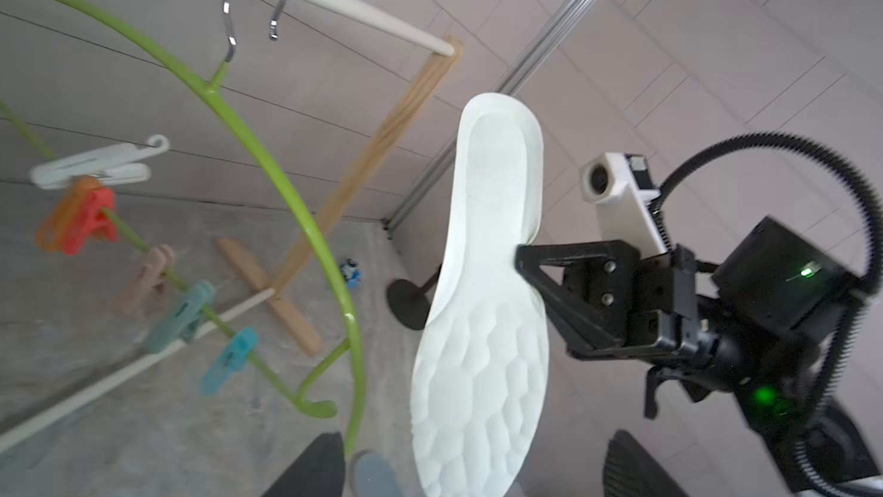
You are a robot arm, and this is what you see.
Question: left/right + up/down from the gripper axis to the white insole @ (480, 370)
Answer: Move the gripper 0.004 meters right and 0.090 meters down.

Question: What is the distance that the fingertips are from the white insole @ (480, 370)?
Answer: Around 0.139 meters to the white insole.

